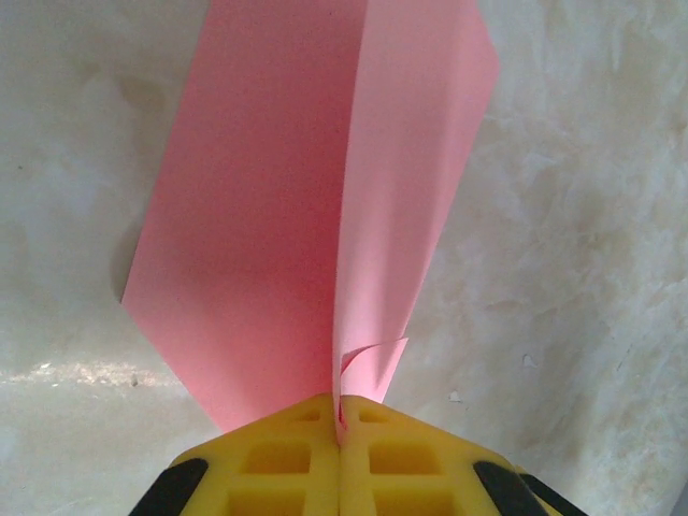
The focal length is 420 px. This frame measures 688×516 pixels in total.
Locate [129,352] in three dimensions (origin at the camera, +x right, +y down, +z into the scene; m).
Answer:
(-0.055, 0.024, 0.111)

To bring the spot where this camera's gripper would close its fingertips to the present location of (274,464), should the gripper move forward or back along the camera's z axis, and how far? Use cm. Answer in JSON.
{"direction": "back", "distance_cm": 2.1}

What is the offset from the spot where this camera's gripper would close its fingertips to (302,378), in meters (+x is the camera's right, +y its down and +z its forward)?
(-0.013, 0.006, 0.051)

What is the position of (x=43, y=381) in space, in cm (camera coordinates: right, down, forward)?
(-7.2, 2.9, 10.2)

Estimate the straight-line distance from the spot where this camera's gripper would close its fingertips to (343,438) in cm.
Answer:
2.4

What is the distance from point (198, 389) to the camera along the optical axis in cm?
12.5

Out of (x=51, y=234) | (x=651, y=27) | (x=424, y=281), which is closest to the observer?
(x=51, y=234)

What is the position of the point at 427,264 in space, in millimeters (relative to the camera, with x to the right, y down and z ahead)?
(34, 1, 159)

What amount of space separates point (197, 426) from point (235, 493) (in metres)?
0.08

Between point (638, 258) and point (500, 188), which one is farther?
point (638, 258)

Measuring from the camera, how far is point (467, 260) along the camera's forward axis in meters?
0.17

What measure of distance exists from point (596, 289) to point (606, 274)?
0.44 inches

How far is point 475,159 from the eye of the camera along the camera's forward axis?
0.15 m

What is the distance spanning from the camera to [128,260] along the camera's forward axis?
10.4 cm

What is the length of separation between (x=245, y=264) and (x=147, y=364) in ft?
0.12

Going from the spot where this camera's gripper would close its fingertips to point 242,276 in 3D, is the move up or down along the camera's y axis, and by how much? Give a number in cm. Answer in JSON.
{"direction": "up", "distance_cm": 3.0}

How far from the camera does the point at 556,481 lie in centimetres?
28.9

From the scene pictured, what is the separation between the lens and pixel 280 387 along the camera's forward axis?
5.58 inches

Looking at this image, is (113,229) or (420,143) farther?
(420,143)

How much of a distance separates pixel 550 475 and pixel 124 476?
0.27 metres

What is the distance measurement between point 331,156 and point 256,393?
7.9 centimetres

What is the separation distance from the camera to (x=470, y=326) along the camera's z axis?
184 millimetres

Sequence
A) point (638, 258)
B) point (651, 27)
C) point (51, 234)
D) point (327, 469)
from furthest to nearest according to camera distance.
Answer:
point (638, 258)
point (651, 27)
point (51, 234)
point (327, 469)

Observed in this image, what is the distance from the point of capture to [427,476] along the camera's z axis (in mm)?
60

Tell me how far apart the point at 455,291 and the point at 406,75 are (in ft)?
0.28

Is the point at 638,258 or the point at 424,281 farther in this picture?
the point at 638,258

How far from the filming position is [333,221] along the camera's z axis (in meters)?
0.13
